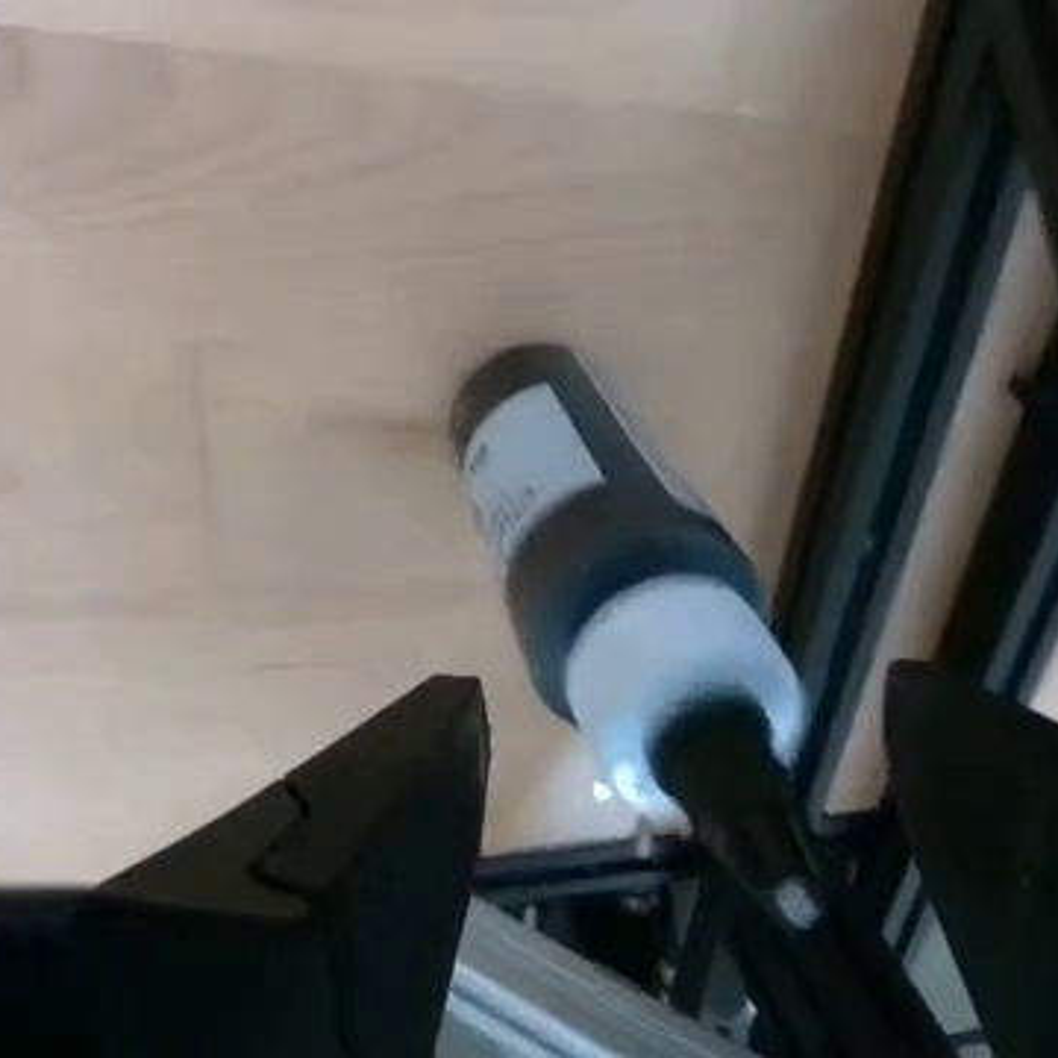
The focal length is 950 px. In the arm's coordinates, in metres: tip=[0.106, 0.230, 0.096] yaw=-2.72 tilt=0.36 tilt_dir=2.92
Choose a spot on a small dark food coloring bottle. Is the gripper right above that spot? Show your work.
Small dark food coloring bottle: at (630, 577)
Where the gripper would land: (573, 485)
Offset right in the picture ≈ 0.003 m
Offset up in the picture ≈ -0.007 m
Picture right, in the arm's axes = (cos(yaw), sin(yaw)) = (cos(-2.72), sin(-2.72)) = (-0.912, -0.409)
Picture up, in the arm's axes = (-sin(yaw), cos(yaw)) = (0.409, -0.912)
Move = offset right × picture right + offset up × picture up = 0.003 × (-0.912, -0.409) + (-0.007) × (0.409, -0.912) = (-0.006, 0.005) m
New position = tip + move = (0.106, 0.230) + (-0.006, 0.005) = (0.100, 0.235) m
Length of the move = √((-0.006)² + 0.005²) = 0.008 m
Lined up (within 0.02 m)? 0.008 < 0.02, so yes
